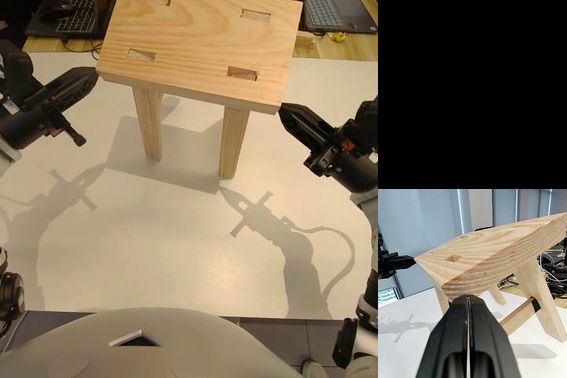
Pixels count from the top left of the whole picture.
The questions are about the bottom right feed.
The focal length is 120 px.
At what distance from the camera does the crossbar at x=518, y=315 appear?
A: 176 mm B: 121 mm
A
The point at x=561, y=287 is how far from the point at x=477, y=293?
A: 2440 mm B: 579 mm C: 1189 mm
B
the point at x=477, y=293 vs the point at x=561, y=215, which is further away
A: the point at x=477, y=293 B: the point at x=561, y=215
B
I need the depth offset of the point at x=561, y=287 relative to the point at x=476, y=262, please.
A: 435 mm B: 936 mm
A
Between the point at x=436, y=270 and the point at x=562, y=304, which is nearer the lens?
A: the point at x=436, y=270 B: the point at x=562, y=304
A
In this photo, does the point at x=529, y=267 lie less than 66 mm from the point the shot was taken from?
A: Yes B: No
B
